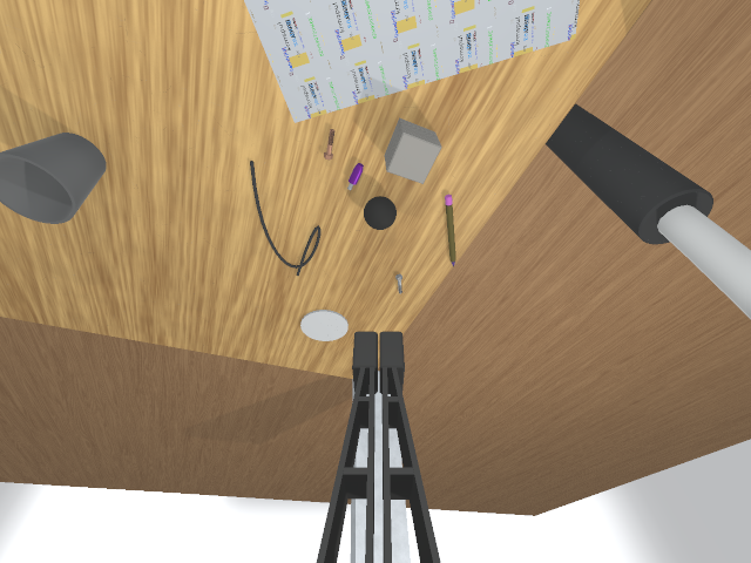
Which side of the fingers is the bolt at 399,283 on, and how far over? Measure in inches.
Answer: right by 1.4 inches
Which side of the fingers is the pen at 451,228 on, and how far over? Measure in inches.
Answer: right by 4.0 inches
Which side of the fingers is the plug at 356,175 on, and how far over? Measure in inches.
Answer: left by 1.1 inches
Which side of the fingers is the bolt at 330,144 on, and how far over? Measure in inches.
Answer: left by 2.2 inches
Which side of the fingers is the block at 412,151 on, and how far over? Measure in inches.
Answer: right by 1.4 inches
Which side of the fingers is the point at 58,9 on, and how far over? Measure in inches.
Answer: left by 11.3 inches
